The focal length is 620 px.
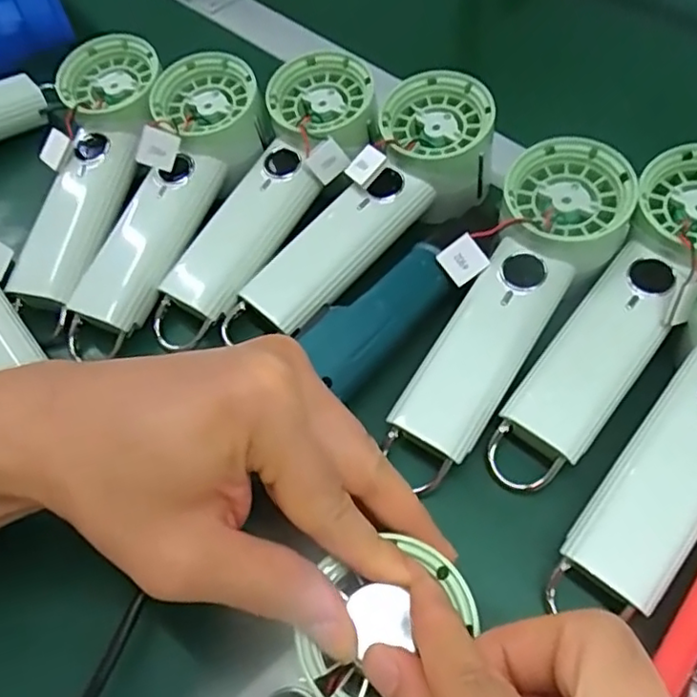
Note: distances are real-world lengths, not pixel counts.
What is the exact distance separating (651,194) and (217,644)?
298 mm

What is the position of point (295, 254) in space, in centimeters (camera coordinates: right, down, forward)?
(-2.9, -5.1, 34.0)

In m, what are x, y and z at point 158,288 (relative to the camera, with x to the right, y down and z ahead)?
(-0.104, -0.033, 0.340)

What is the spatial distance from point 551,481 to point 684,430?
0.199 ft

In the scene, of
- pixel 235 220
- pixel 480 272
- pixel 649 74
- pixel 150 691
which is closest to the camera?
pixel 150 691

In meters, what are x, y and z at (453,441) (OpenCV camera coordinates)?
(0.048, 0.042, 0.283)

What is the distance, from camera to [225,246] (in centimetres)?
34.3

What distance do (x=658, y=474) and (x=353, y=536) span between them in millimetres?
140

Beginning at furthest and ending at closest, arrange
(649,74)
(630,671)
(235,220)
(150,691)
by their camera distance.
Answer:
1. (649,74)
2. (235,220)
3. (150,691)
4. (630,671)

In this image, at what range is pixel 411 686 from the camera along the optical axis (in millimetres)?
187

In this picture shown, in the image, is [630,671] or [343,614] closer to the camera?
[630,671]

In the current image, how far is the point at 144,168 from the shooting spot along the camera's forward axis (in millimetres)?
354

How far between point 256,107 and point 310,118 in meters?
0.03

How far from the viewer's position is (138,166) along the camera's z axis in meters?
0.35

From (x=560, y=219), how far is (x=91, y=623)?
0.978ft

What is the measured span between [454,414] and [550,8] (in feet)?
2.92

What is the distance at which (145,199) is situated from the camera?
35.4 cm

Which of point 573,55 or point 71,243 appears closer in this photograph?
point 71,243

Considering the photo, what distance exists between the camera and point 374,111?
1.150 feet

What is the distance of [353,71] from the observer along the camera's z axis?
0.36 meters

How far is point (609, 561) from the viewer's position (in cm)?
25.2

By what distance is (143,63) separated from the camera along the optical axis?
0.38 metres
